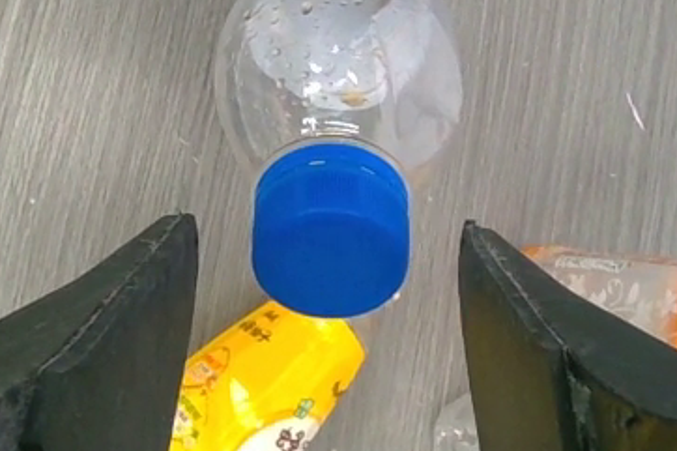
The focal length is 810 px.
Starting from the blue cap at x=331, y=221, which way in the image do you go to reach the yellow label: up or down?
A: up
B: down

B

So to get the yellow label to the blue cap at x=331, y=221, are we moving it closer to the camera or farther from the camera?
A: farther
B: closer

B

Check this for me: is the blue cap at x=331, y=221 wider than 5 centimetres?
A: Yes
B: No

B

